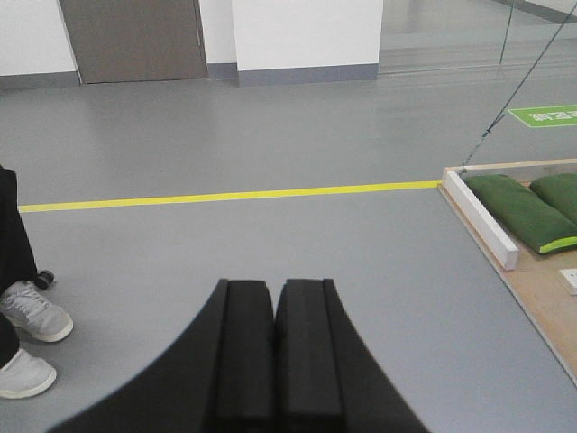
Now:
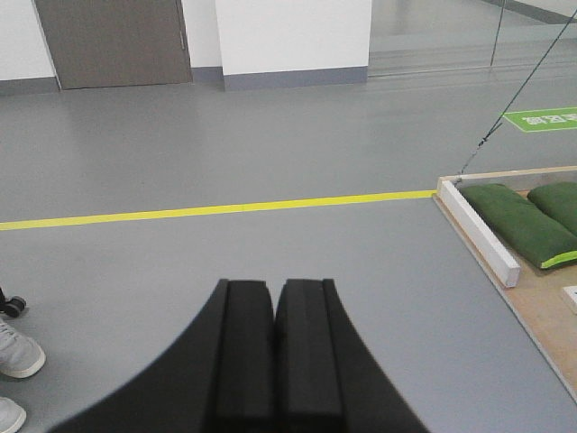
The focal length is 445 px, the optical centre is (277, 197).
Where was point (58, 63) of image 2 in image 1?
[79, 59]
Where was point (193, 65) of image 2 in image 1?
[208, 61]
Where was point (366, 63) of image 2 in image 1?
[376, 60]
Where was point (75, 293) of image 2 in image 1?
[98, 269]
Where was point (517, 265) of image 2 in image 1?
[516, 249]
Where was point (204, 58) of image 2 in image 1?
[219, 54]
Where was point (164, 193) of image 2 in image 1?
[181, 180]
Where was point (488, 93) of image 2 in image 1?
[496, 90]
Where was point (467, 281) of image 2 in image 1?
[468, 264]
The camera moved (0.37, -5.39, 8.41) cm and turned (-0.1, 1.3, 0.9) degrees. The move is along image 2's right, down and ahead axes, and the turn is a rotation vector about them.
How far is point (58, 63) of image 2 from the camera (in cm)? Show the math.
Match in image 1: (79, 59)
Lens distortion: small
Without the rotation = (79, 59) rotated by (0.1, -1.3, -0.9) degrees = (64, 60)
Disparity in x = 64 − 58 = 6 px, too small to triangulate
Depth by eye ≈ 305.1 cm
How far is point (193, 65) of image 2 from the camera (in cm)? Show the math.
Match in image 1: (208, 61)
Lens distortion: small
Without the rotation = (208, 61) rotated by (0.1, -1.3, -0.9) degrees = (195, 61)
Disparity in y = 61 − 65 = -4 px, too small to triangulate
Depth by eye ≈ 311.1 cm
